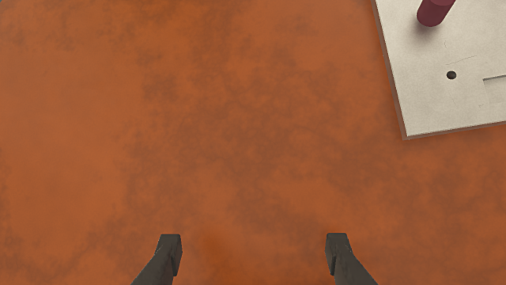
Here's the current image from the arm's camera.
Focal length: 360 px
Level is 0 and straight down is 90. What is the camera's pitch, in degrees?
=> 75
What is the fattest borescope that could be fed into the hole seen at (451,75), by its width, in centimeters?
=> 0.5
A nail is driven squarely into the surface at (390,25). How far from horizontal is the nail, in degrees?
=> 90
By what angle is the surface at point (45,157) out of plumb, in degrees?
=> 90
